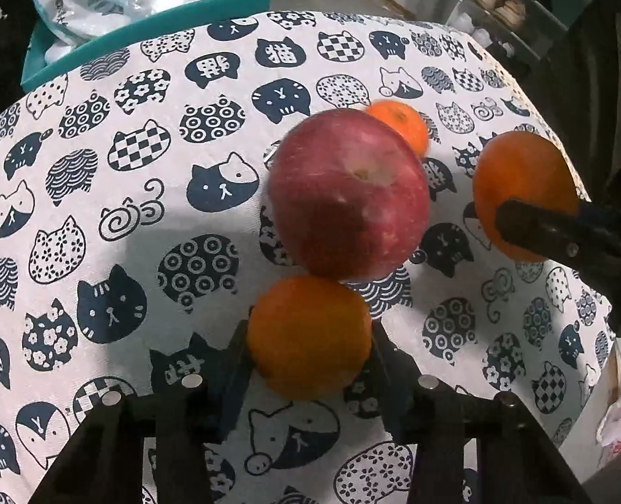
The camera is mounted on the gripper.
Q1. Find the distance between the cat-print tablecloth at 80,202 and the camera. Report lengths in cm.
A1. 11.8 cm

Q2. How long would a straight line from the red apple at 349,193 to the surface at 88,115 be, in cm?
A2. 18.0 cm

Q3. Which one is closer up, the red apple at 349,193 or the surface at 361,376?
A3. the red apple at 349,193

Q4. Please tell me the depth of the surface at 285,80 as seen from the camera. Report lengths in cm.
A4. 16.9 cm

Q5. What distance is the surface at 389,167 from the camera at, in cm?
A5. 9.6 cm

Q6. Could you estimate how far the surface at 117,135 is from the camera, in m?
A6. 0.133 m

